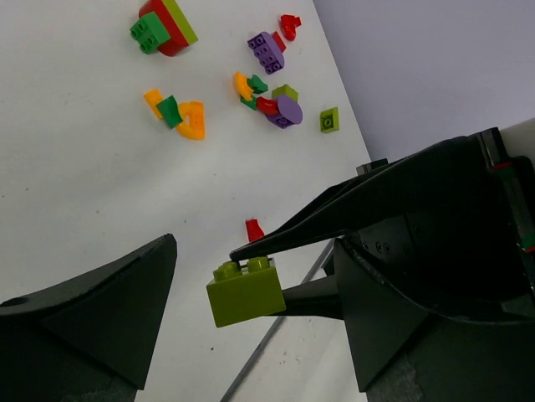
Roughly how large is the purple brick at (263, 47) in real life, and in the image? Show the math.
Actual size ≈ 6.2 cm
Endpoints: (256, 35), (278, 70)
Size in the image = sqrt((278 - 256)^2 + (70 - 35)^2) = 41 px
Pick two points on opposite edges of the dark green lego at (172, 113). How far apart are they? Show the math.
Actual size ≈ 2.9 cm
Endpoints: (164, 100), (178, 123)
Size in the image = sqrt((178 - 164)^2 + (123 - 100)^2) = 27 px
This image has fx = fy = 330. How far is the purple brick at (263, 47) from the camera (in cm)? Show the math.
Distance from the camera = focal length * actual size / size in the image = 330 * 6.2 / 41 = 49.9 cm
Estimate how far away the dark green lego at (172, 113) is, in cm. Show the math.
Distance from the camera = focal length * actual size / size in the image = 330 * 2.9 / 27 = 35.4 cm
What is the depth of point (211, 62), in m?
0.456
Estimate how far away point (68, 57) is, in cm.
32.0
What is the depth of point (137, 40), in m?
0.375
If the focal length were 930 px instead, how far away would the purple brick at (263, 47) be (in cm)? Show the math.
Distance from the camera = focal length * actual size / size in the image = 930 * 6.2 / 41 = 140.6 cm
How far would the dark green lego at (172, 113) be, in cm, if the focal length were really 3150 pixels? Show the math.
Distance from the camera = focal length * actual size / size in the image = 3150 * 2.9 / 27 = 338.3 cm
